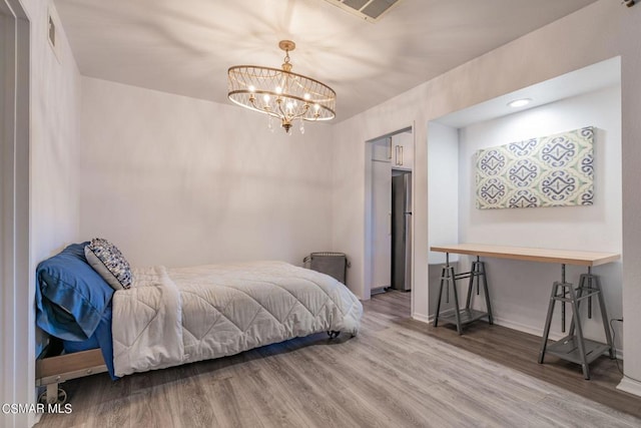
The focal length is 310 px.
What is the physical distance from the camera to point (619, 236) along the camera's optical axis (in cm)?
244

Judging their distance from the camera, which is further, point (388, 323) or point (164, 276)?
point (388, 323)

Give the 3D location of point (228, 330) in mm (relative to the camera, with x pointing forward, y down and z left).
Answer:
(2252, 835, 659)

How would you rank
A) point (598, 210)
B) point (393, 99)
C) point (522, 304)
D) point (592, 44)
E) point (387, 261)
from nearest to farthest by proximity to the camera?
point (592, 44) → point (598, 210) → point (522, 304) → point (393, 99) → point (387, 261)

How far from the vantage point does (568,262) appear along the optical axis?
2150 millimetres

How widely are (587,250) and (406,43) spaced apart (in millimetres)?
2273

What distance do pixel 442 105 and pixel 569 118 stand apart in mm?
1061

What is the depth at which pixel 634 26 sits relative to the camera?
6.36 feet

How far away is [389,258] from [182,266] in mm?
2823

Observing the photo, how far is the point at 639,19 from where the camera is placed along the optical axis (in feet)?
6.29

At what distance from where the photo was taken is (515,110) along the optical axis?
302 centimetres

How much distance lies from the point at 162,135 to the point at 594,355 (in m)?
4.41

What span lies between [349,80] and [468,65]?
1122 mm

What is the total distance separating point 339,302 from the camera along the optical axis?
2.72 metres

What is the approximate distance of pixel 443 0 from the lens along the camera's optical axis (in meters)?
2.05

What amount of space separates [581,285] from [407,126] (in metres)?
2.16

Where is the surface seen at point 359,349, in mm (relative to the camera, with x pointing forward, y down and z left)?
(2602, 1123, -320)

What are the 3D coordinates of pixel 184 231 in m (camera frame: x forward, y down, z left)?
(3.66, 0.20, 1.59)

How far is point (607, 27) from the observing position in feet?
6.72

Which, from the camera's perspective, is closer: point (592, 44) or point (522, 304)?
point (592, 44)

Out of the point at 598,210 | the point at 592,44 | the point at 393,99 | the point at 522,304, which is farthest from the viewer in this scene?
the point at 393,99

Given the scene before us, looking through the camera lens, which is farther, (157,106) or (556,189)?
(157,106)

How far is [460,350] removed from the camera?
259 cm
